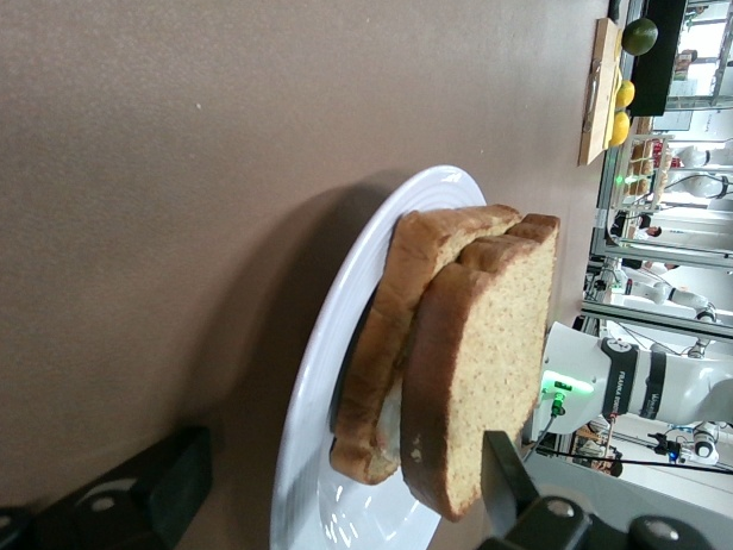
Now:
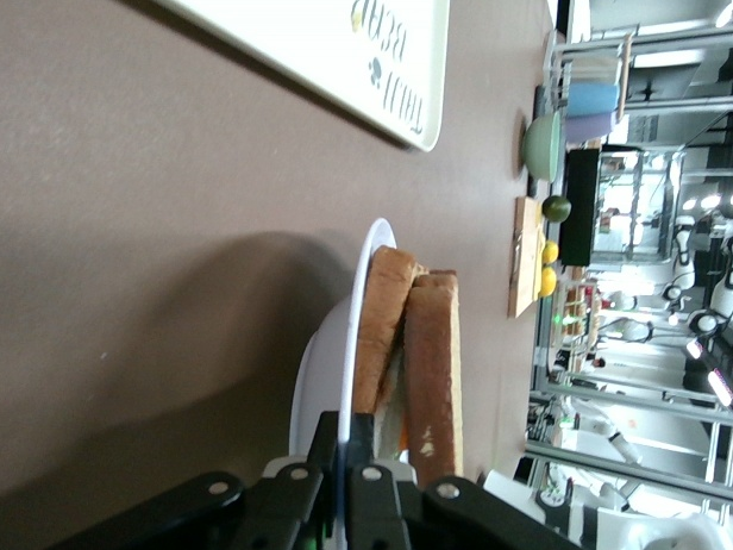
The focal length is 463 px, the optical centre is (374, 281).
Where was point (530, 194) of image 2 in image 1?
[611, 17]
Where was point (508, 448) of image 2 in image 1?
[568, 304]
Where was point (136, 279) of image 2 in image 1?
[225, 13]
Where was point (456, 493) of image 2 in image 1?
on the gripper
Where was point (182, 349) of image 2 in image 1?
[282, 120]
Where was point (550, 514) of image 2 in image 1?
[616, 359]
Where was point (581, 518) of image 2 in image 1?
[648, 362]
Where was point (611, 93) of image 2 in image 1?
out of view
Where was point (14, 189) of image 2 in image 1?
out of view
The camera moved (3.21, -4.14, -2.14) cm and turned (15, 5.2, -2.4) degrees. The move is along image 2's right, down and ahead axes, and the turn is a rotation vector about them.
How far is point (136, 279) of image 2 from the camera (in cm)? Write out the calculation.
In image 1: (225, 13)
Lens distortion: small
Corrected for the turn = (225, 13) rotated by (-15, -5.2, 2.4) degrees = (204, 145)
Shift in y = 145 - 279 = -134 px
Pixels from centre = 145 - 281 = -136 px
Depth = (focal length × move down - pixels from centre × move ahead) / shift = (463 × (-4.14) - (-136) × (-2.14)) / (-134) = (-1916.82 - 291.04) / (-134) = -2207.86 / (-134) = 16.5 cm
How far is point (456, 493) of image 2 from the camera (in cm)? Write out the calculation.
In image 1: it moves with the camera, so can't triangulate
Depth ≈ 10.8 cm
